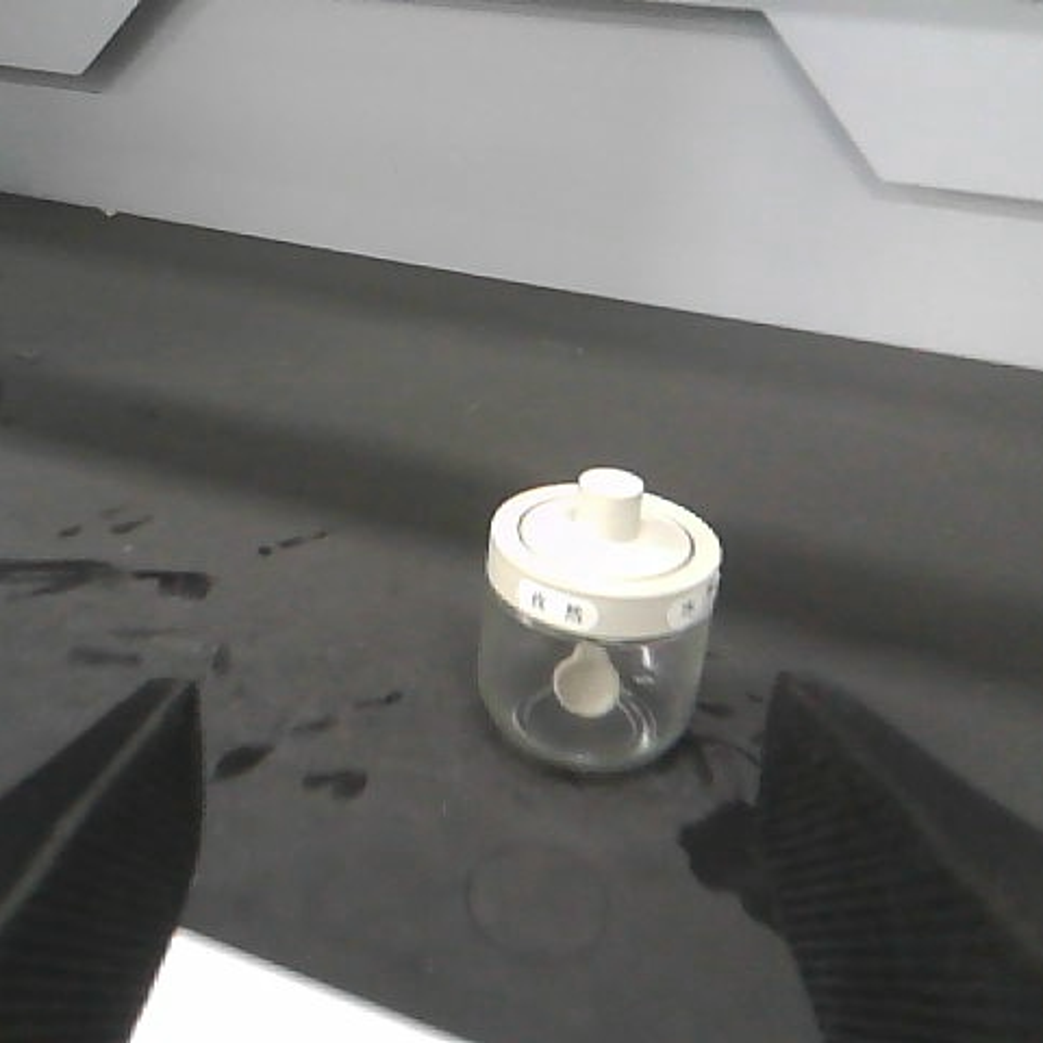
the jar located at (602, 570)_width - 7.7 centimeters
